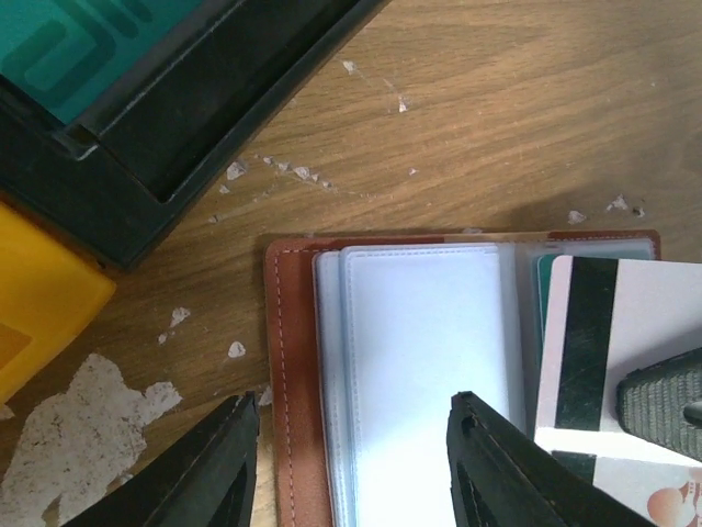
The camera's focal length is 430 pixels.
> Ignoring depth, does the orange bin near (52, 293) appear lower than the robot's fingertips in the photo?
No.
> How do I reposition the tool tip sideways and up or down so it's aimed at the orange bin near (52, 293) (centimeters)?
5.2 cm to the left, 3.6 cm up.
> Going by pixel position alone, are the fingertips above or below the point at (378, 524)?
Above.
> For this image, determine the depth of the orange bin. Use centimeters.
About 7.3 cm.
